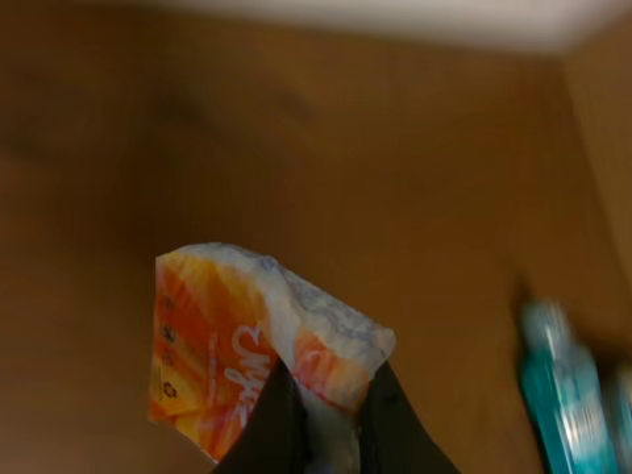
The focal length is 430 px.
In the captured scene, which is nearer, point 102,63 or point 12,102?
point 12,102

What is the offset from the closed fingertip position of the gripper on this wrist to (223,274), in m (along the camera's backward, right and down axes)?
(-0.011, -0.024, -0.025)

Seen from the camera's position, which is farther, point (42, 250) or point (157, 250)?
point (157, 250)

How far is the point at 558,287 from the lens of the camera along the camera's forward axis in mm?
428

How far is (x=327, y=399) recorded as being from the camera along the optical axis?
0.08 metres

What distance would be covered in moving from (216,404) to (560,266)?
16.92 inches

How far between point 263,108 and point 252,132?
0.072 feet

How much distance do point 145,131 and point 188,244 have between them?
74mm

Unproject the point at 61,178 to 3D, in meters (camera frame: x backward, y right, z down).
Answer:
(-0.232, -0.138, -0.032)

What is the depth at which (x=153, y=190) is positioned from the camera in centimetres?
25.4

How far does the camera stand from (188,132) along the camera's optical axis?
27.3 cm

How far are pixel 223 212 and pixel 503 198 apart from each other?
0.28m

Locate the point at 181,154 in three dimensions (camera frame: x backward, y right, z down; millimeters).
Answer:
(-268, -84, -51)

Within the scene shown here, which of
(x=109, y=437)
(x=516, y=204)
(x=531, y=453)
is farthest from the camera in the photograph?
(x=516, y=204)

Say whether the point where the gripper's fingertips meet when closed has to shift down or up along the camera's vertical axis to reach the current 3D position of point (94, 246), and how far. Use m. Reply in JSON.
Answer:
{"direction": "up", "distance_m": 0.029}

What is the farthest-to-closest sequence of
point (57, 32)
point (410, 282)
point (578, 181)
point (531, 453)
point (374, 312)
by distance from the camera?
point (578, 181)
point (531, 453)
point (410, 282)
point (374, 312)
point (57, 32)

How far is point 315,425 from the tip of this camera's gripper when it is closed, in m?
0.02

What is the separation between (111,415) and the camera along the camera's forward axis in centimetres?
22.1

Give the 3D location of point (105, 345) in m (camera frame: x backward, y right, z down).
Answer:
(-0.226, -0.111, 0.057)

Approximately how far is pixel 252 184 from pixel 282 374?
217 millimetres

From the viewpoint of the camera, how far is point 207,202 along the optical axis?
0.27 meters

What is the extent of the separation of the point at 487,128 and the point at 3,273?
412 mm

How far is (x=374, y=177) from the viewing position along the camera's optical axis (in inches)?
13.39

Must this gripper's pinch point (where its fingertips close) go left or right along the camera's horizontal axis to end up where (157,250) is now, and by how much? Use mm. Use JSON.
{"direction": "left", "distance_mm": 93}

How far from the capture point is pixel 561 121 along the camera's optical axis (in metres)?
0.50

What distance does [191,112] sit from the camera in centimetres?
27.6

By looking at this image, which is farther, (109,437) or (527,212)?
(527,212)
